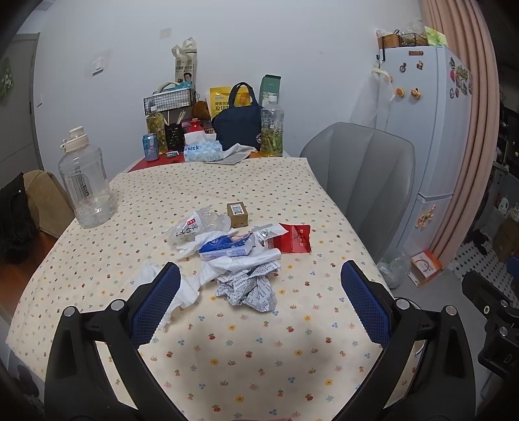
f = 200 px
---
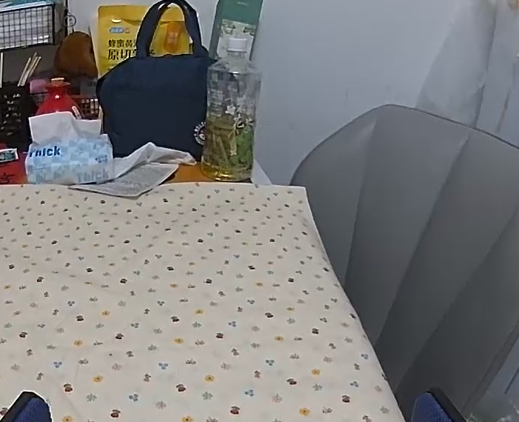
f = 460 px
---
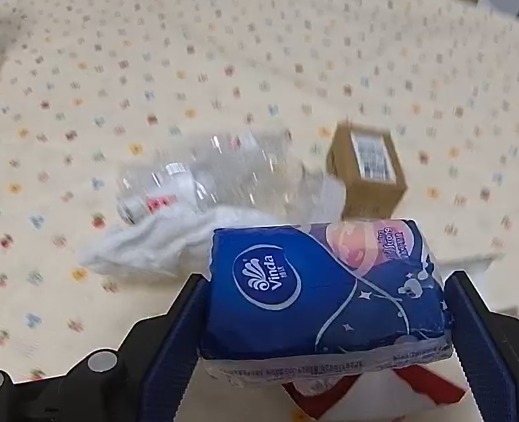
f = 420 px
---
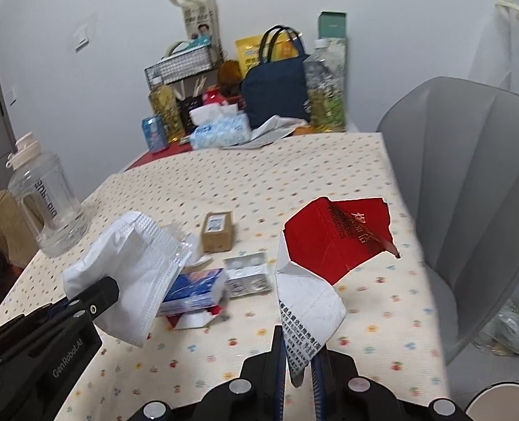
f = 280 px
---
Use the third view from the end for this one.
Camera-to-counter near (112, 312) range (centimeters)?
Approx. 40 cm
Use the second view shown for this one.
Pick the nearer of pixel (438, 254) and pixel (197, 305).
Pixel (197, 305)
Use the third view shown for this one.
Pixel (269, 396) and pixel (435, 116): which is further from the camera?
Pixel (435, 116)
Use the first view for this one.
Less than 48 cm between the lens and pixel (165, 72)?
No
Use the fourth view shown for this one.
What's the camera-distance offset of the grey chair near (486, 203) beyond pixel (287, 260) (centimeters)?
Approx. 31 cm
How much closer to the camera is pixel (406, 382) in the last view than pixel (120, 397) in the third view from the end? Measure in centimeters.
16 cm
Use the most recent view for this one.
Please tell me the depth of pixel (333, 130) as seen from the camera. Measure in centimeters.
Approx. 63 cm
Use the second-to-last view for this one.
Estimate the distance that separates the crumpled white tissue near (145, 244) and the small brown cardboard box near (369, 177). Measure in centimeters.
Approx. 11 cm
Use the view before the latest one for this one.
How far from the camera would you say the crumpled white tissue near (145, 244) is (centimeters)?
Approx. 16 cm
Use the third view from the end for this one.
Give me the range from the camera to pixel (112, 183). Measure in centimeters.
Approx. 68 cm
